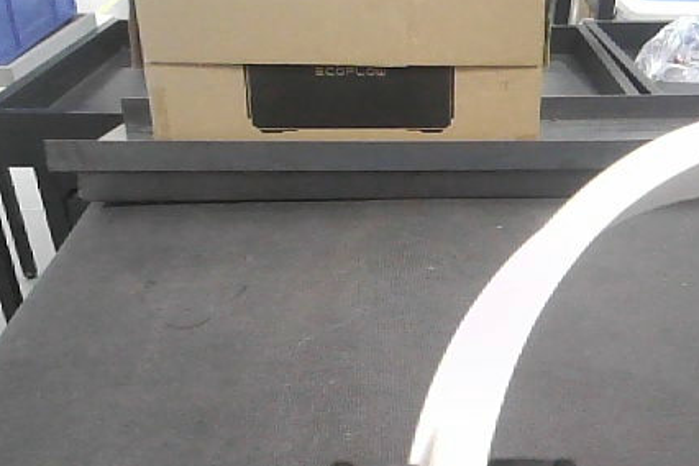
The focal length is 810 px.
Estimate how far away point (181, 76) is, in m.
0.934
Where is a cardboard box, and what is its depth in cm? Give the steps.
Pixel: (337, 0)
Opposite edges: (140, 40), (547, 40)
Apparent size = 547 - 140 = 407 px
Actual size ≈ 46.5 cm
Distance from the camera = focal length · actual size / apparent size = 810 · 46.5 / 407 = 92.5 cm
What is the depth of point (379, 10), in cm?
92.5
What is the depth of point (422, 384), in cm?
66.2
